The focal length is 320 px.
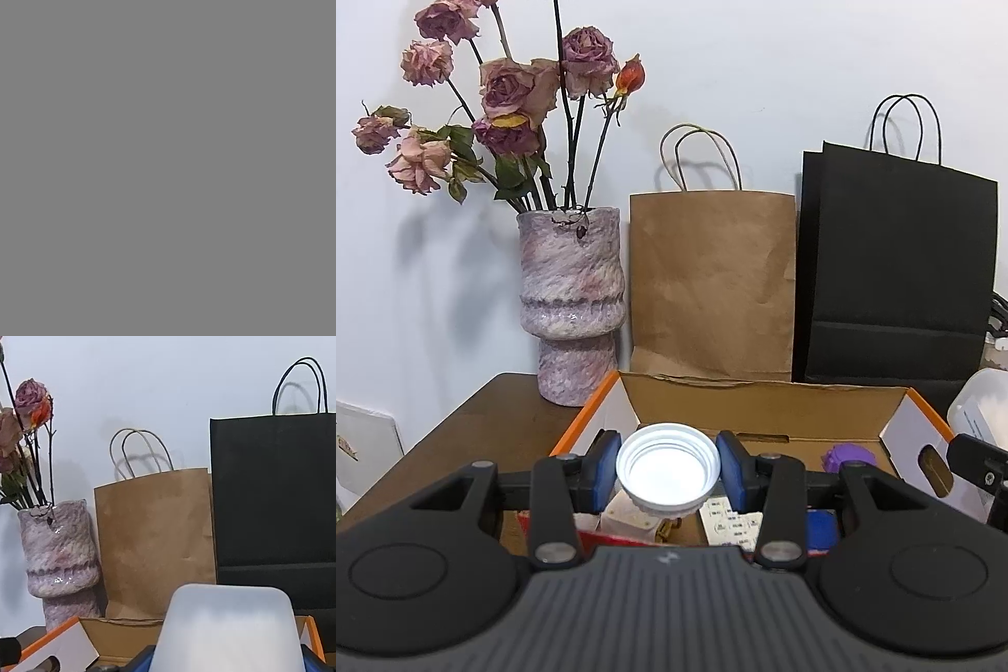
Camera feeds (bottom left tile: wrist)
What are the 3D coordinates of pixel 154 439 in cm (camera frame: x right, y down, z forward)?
(-2.6, -11.2, 56.0)

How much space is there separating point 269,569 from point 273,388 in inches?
11.76

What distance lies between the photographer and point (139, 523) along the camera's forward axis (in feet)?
1.671

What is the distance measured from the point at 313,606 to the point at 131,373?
0.498 meters

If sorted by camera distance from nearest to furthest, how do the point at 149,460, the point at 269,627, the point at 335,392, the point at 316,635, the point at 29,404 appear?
the point at 269,627, the point at 316,635, the point at 29,404, the point at 335,392, the point at 149,460

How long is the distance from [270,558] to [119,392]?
40.2 cm

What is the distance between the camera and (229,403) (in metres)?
0.518

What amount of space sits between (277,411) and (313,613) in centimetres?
32.1

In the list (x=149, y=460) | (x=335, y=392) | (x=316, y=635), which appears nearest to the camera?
(x=316, y=635)

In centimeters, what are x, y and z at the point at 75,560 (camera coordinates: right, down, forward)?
(-15.0, 8.5, 50.5)

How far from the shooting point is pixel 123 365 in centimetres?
57.3

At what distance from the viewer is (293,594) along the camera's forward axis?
0.386m

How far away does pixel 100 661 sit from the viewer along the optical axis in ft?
1.409

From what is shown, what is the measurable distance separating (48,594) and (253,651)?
0.465 meters

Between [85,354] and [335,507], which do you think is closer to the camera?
[335,507]

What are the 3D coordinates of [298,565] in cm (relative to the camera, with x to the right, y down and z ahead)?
(16.6, 7.5, 38.5)

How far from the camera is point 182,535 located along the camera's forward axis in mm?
478

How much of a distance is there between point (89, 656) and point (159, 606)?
13.4 cm

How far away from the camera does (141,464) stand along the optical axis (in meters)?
0.569

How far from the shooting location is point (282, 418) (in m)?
0.398

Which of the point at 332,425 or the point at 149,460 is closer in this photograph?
the point at 332,425

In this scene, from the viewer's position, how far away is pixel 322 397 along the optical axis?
0.471m

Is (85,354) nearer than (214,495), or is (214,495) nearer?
(214,495)
